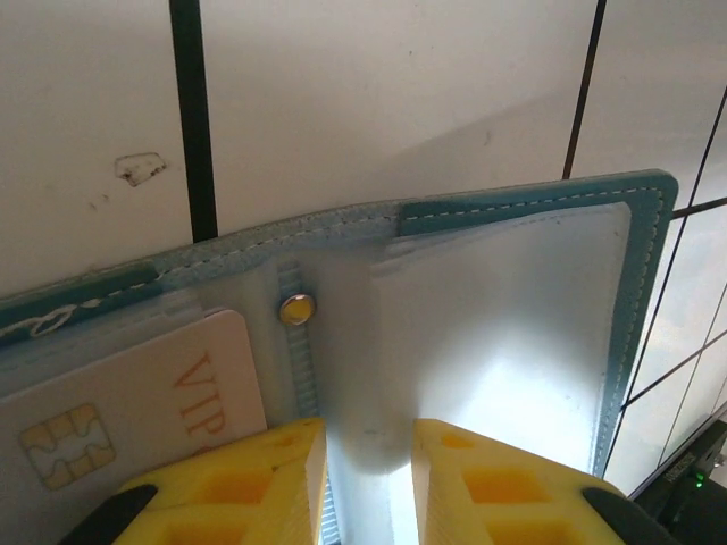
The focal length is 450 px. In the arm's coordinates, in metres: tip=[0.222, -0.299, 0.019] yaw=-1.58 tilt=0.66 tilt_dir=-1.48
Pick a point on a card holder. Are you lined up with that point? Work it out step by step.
Card holder: pixel (485, 311)
Where the gripper would land if lowered straight down: (368, 438)
Offset right in the image ≈ 0.026 m
Offset up in the image ≈ 0.024 m
Image right, in the arm's axes = (cos(yaw), sin(yaw)) = (cos(-1.58), sin(-1.58)) = (-0.009, -1.000)
Image up, in the arm's axes = (-sin(yaw), cos(yaw)) = (1.000, -0.009)
Move = offset right × image right + offset up × image up = 0.026 × (-0.009, -1.000) + 0.024 × (1.000, -0.009) = (0.024, -0.026) m
Target = tip + move = (0.222, -0.299) + (0.024, -0.026) = (0.246, -0.325) m
Distance to move = √(0.024² + (-0.026)²) = 0.035 m
Lined up (within 0.02 m)? 0.035 ≥ 0.02, so no
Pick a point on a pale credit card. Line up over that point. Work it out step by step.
Pale credit card: pixel (175, 396)
Where the gripper would land if lowered straight down: (368, 438)
Offset right in the image ≈ -0.033 m
Offset up in the image ≈ 0.024 m
Image right, in the arm's axes = (cos(yaw), sin(yaw)) = (cos(-1.58), sin(-1.58)) = (-0.009, -1.000)
Image up, in the arm's axes = (-sin(yaw), cos(yaw)) = (1.000, -0.009)
Move = offset right × image right + offset up × image up = -0.033 × (-0.009, -1.000) + 0.024 × (1.000, -0.009) = (0.024, 0.033) m
Target = tip + move = (0.222, -0.299) + (0.024, 0.033) = (0.246, -0.266) m
Distance to move = √(0.024² + 0.033²) = 0.041 m
Lined up before moving (within 0.02 m)? 0.041 ≥ 0.02, so no
